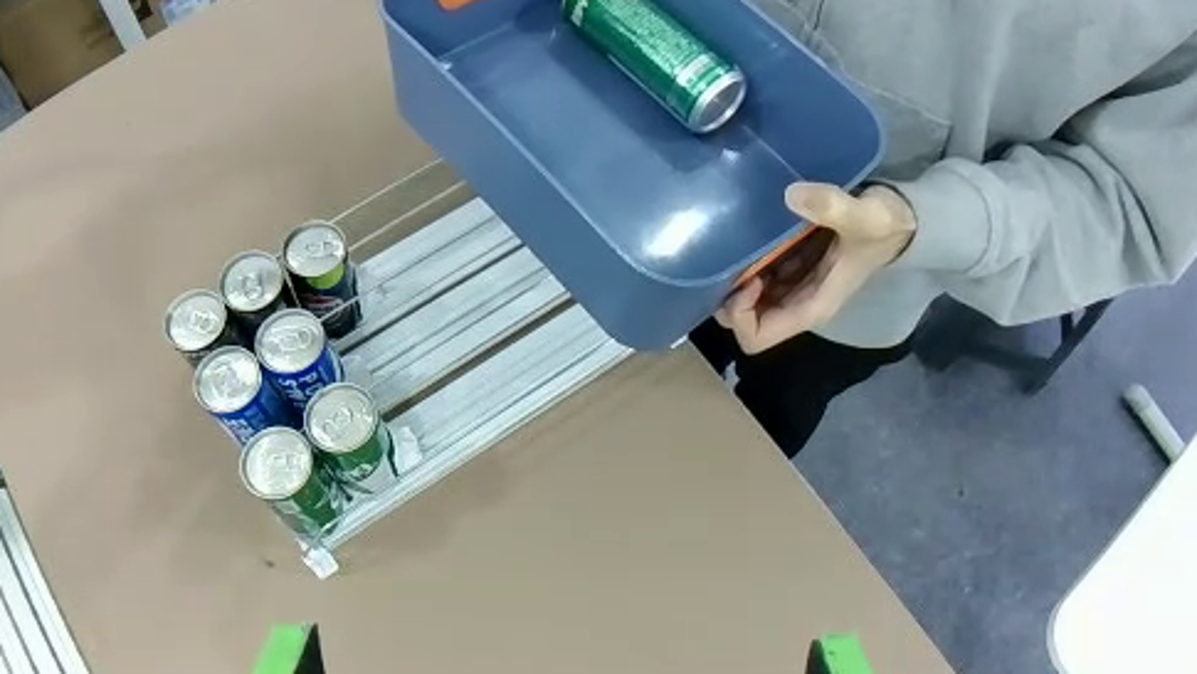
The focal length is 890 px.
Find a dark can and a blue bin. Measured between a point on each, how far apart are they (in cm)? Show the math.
Dark can: at (322, 272), depth ≈ 66.4 cm
Blue bin: at (645, 216), depth ≈ 55.0 cm
Offset in the image plane ≈ 23.6 cm
Depth offset = 66.4 − 55.0 = 11.4 cm
Distance = √(offset in the image plane² + depth offset²) = √(23.6² + 11.4²) = 26.2 cm
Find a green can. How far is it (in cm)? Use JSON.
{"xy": [689, 80], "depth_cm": 52.6}
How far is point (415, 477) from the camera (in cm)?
72.5
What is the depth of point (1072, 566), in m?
1.629
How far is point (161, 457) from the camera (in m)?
0.735
